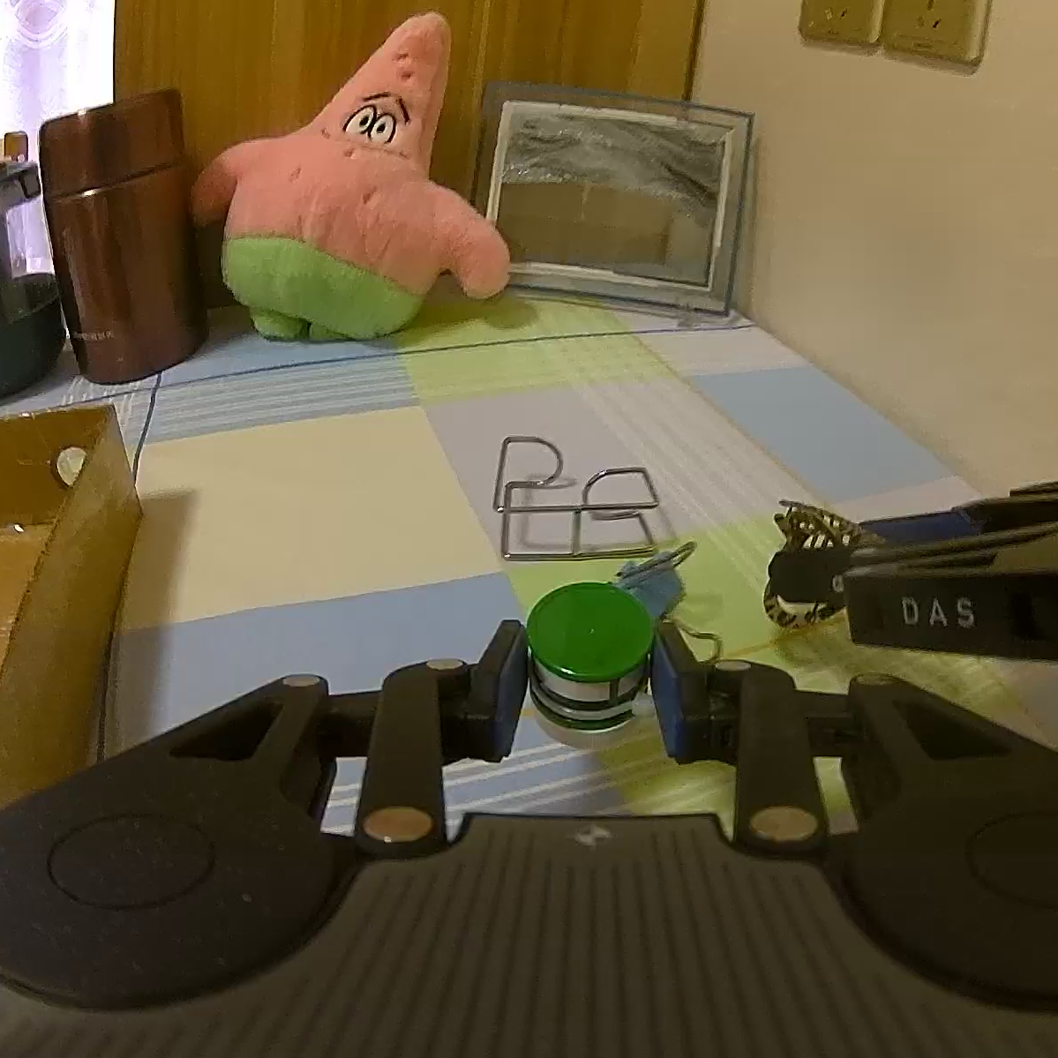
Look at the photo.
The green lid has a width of 28 millimeters.
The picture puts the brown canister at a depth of 302 millimeters.
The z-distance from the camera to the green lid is 144 millimeters.
